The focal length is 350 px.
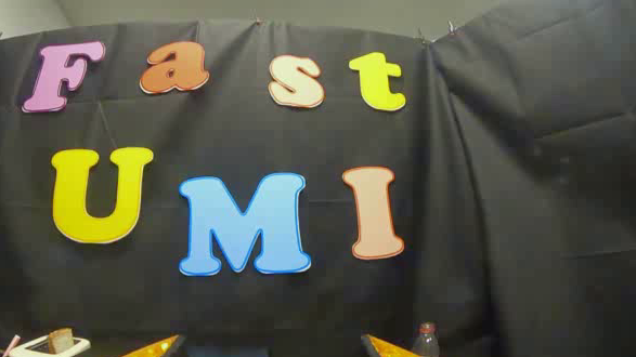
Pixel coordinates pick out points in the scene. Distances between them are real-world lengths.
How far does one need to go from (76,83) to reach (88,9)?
7.680 ft

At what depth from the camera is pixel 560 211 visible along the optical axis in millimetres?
678

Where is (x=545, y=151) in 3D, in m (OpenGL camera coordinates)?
(0.567, 0.086, -0.752)

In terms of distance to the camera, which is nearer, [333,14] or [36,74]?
[36,74]

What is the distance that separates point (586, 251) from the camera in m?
0.584

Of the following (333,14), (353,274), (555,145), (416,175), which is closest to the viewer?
(555,145)

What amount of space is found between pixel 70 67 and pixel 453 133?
137.2cm

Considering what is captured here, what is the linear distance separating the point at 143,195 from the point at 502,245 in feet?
3.206

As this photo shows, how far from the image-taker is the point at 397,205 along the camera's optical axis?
1.038 meters

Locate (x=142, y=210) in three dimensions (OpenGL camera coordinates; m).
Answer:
(-0.481, -0.095, -0.890)

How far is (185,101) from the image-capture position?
1.054 metres

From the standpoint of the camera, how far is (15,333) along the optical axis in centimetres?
64.4

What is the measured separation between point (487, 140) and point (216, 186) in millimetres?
798

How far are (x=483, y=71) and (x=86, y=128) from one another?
1.282m

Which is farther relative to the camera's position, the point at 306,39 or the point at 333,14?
the point at 333,14

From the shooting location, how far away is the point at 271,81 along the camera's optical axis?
3.747 ft

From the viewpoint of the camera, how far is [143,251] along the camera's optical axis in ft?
2.774

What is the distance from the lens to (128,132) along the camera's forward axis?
0.970 metres

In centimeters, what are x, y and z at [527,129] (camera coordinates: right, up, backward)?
(55.5, 15.8, -81.9)

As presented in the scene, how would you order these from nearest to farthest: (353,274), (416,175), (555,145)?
1. (555,145)
2. (353,274)
3. (416,175)

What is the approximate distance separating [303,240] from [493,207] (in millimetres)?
530

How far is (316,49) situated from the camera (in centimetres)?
124.4

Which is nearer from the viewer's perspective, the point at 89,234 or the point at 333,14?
the point at 89,234
